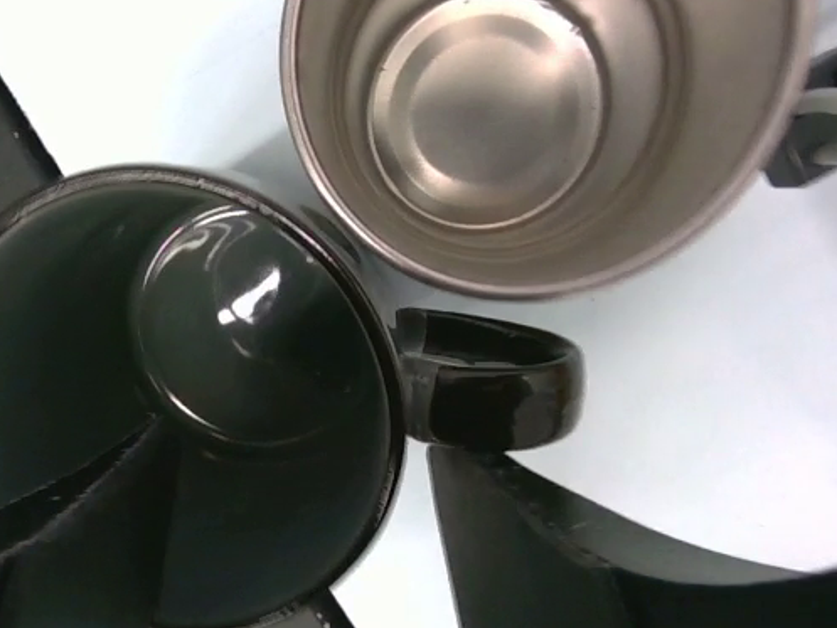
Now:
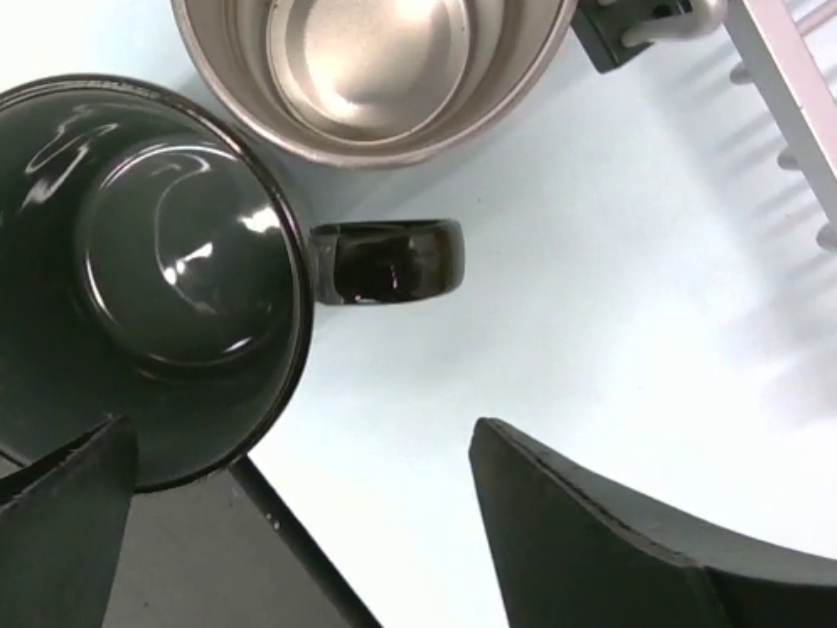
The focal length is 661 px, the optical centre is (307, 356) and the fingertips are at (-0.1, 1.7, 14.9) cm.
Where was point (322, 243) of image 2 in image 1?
[417, 371]
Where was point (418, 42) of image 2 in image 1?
[541, 119]
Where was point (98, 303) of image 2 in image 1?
[157, 376]
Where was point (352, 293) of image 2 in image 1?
[450, 433]
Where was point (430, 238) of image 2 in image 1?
[548, 374]
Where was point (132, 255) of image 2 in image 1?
[189, 316]
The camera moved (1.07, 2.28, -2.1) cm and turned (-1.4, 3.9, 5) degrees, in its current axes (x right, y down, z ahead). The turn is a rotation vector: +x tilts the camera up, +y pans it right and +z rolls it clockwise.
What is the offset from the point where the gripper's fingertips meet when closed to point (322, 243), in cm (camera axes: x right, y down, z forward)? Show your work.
Match in image 1: (417, 371)
Lens distortion: small
With the camera's turn undone = (417, 371) rotated by (1.4, -3.9, -5) degrees = (371, 347)
Shift in y = 347 − 243 = 104 px
Pixels from centre = 347 − 356 = -9 px
Depth = (focal length × move down − pixels from centre × move ahead) ÷ shift = (661 × 2.28 − (-9) × (-2.1)) ÷ 104 = (1507.08 − 18.9) ÷ 104 = 1488.18 ÷ 104 = 14.3 cm
Right of the camera = (x − centre x) × depth ÷ focal length = (322 − 307) × 14.3 ÷ 661 = 0.3 cm
Down from the camera = (y − centre y) × depth ÷ focal length = (243 − 356) × 14.3 ÷ 661 = -2.4 cm
From the fingertips = (right, down, depth) − fingertips = (0.3, -2.4, 14.3) − (-0.1, 1.7, 14.9) = (0.4, -4.1, -0.6) cm
Would closing now pinch that exact spot? no
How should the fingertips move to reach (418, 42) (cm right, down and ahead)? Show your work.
Match in image 1: (541, 119)
Lens distortion: small
With the camera's turn undone = (541, 119) rotated by (1.4, -3.9, -5) degrees = (472, 88)
Shift in x = 472 − 418 = 54 px
Pixels from centre = 472 − 307 = 165 px
Depth = (focal length × move right − pixels from centre × move ahead) ÷ shift = (661 × 1.07 − 165 × (-2.1)) ÷ 54 = (707.27 − (-346.5)) ÷ 54 = 1053.77 ÷ 54 = 19.5 cm
Right of the camera = (x − centre x) × depth ÷ focal length = (418 − 307) × 19.5 ÷ 661 = 3.3 cm
Down from the camera = (y − centre y) × depth ÷ focal length = (42 − 356) × 19.5 ÷ 661 = -9.3 cm
From the fingertips = (right, down, depth) − fingertips = (3.3, -9.3, 19.5) − (-0.1, 1.7, 14.9) = (3.4, -11.0, 4.6) cm
Would closing now pinch that exact spot? no
